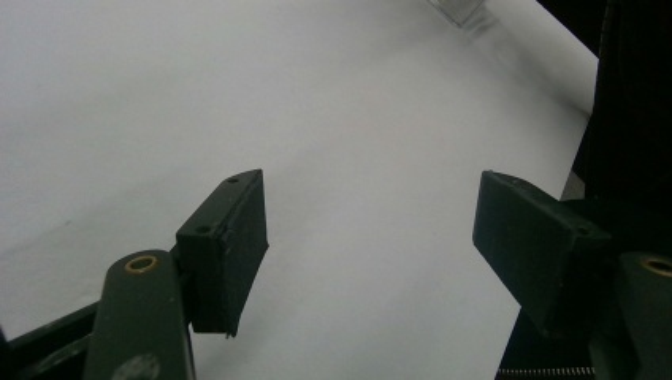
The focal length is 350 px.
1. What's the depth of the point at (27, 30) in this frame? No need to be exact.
16 cm
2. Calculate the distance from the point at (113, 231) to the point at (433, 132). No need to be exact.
20 cm
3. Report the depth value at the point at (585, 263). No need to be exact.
7 cm
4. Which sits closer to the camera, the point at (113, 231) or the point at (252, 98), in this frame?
the point at (113, 231)
